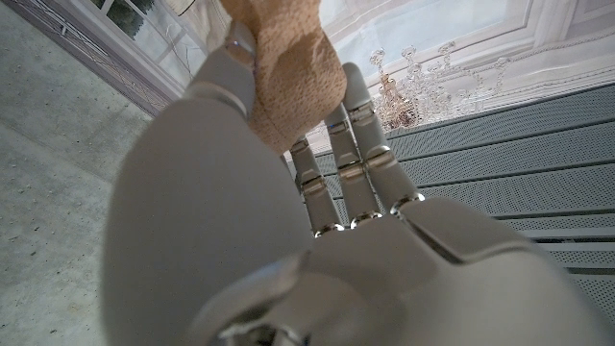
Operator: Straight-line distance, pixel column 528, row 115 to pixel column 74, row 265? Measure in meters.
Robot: ~1.91 m
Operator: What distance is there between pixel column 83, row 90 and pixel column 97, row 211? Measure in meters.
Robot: ~0.35 m
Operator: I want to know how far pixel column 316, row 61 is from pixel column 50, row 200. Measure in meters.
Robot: ~0.84 m
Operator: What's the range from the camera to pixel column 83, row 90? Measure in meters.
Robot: ~0.67 m
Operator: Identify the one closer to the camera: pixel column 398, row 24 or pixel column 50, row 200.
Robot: pixel column 398, row 24
